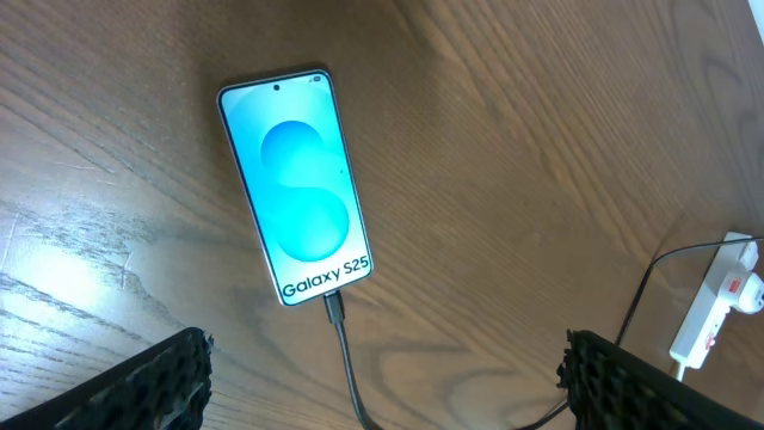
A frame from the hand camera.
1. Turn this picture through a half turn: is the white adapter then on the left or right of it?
Left
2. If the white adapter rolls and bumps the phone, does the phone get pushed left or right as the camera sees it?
Left
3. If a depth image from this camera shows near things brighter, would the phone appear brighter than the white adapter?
Yes
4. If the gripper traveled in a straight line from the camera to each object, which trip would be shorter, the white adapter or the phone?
The phone
